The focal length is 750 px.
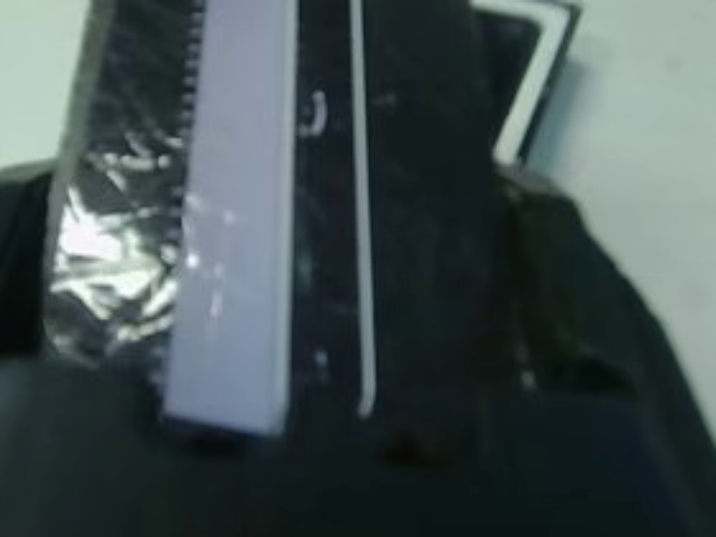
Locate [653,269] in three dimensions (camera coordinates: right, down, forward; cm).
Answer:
(8.7, 0.0, 23.7)

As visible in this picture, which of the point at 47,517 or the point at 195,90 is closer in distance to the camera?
the point at 47,517

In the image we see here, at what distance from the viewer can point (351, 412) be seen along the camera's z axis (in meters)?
0.078

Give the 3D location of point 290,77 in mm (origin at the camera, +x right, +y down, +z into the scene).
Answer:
(-9, -25, 98)

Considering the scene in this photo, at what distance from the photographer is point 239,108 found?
0.311ft

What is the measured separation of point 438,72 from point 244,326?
0.044m

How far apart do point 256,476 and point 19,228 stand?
52 mm

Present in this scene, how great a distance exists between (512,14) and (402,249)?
20.7 cm

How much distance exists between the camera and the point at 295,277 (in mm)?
85

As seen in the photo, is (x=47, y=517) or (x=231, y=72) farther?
(x=231, y=72)

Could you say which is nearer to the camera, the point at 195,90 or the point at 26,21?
the point at 195,90

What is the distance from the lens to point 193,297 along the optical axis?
0.083 meters

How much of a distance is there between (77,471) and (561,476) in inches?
1.34

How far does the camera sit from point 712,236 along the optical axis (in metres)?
0.244

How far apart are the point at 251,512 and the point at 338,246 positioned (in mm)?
42

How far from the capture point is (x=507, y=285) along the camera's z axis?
0.292 feet

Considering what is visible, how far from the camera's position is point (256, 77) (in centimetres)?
9.7

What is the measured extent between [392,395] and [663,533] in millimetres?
31

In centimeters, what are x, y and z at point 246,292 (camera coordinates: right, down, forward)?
(-1.2, 0.3, 8.4)

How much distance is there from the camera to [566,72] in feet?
0.926

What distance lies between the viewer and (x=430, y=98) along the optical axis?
0.323ft

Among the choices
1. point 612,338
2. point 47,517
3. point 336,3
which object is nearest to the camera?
point 47,517

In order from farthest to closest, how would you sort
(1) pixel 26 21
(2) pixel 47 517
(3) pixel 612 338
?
(1) pixel 26 21 → (3) pixel 612 338 → (2) pixel 47 517
